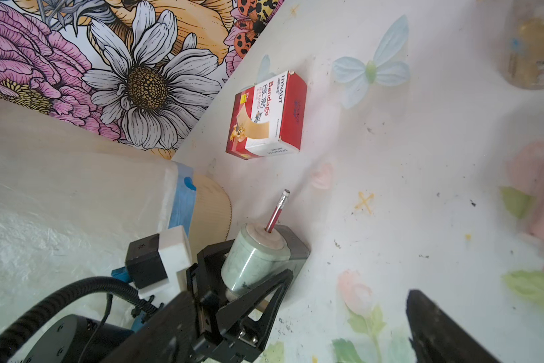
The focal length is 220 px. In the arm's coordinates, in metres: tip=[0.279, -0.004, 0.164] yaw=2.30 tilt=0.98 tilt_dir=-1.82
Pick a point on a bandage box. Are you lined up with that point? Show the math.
Bandage box: pixel (266, 126)
Where the gripper would land if lowered straight down: (408, 271)
Error right in the image ≈ -0.161 m
Error up in the image ≈ 0.176 m
Image right, in the arm's axes = (cos(yaw), sin(yaw)) = (cos(2.30), sin(2.30)) = (-0.666, 0.746)
Image up, in the arm's axes = (-sin(yaw), cos(yaw)) = (-0.746, -0.666)
Move = error right · image right + error up · image up = -0.161 · (-0.666, 0.746) + 0.176 · (-0.746, -0.666) = (-0.024, -0.237) m
New position = tip + move = (0.279, -0.004) + (-0.024, -0.237) = (0.255, -0.241) m
Length of the move = √((-0.024)² + (-0.237)²) = 0.238 m
Lined up (within 0.02 m)? 0.238 ≥ 0.02, so no
